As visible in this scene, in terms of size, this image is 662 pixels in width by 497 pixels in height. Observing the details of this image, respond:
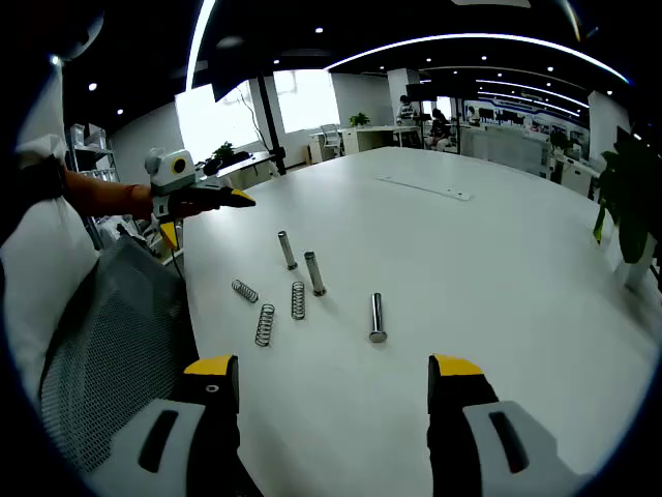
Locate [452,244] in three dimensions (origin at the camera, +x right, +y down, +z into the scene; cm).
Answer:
(18.5, -1.9, 30.8)

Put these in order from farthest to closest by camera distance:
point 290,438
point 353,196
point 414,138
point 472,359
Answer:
1. point 414,138
2. point 353,196
3. point 472,359
4. point 290,438

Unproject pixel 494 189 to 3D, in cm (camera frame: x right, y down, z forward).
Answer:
(45.5, -18.9, 47.7)

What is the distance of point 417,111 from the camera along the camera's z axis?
351.9cm

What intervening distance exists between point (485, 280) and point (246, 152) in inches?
95.93

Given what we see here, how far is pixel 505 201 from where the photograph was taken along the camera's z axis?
1.354 ft

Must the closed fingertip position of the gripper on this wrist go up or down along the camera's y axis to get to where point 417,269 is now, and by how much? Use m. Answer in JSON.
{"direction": "up", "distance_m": 0.044}

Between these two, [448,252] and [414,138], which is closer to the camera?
[448,252]

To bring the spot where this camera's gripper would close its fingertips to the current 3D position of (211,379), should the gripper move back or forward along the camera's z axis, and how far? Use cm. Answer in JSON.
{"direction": "back", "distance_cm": 5.9}

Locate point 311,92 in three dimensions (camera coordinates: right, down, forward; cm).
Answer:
(-56.2, -398.8, 419.8)

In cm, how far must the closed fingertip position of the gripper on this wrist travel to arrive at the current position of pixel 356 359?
7.4

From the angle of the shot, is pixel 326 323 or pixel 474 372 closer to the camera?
pixel 474 372

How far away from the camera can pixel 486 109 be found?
435.9cm

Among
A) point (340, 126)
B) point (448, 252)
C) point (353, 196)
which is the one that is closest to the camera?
point (448, 252)

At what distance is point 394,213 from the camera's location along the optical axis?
0.42 meters

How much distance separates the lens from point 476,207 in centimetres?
40.0

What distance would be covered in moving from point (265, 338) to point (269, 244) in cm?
21.4

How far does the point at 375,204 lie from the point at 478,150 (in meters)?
0.83

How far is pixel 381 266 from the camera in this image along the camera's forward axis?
296 millimetres

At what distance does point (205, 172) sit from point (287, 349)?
2335 millimetres

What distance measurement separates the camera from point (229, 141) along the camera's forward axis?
3672 mm

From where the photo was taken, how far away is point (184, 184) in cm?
27.0

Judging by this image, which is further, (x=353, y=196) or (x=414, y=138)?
(x=414, y=138)

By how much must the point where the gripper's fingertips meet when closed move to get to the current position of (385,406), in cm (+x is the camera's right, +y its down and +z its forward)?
(3.7, 6.1, 2.0)

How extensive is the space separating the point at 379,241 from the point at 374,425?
268mm

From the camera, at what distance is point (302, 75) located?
12.662ft

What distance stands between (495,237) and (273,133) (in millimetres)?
1074
